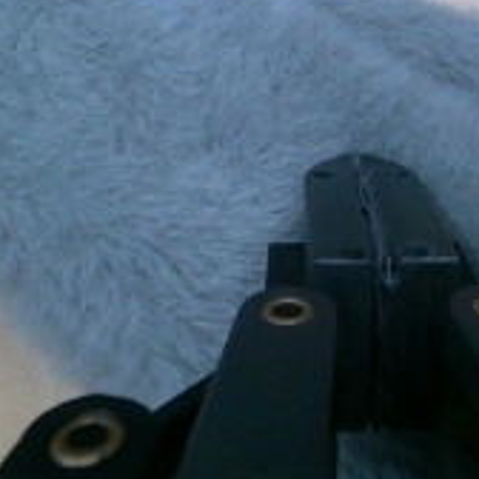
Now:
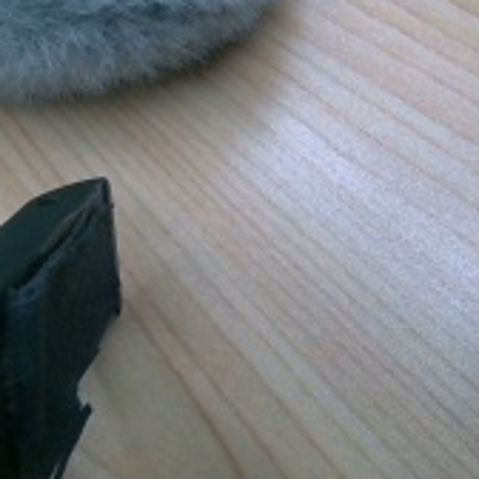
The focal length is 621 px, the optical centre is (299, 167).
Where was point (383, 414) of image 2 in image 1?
out of view
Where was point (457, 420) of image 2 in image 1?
out of view
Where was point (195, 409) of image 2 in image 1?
out of view
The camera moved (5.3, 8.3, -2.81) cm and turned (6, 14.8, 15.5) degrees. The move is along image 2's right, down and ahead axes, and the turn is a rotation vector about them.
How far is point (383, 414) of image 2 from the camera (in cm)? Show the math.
Same point in image 1: out of view, so can't triangulate
Depth by eye ≈ 9.5 cm
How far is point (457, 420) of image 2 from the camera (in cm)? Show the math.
Same point in image 1: out of view, so can't triangulate
Depth by eye ≈ 9.5 cm
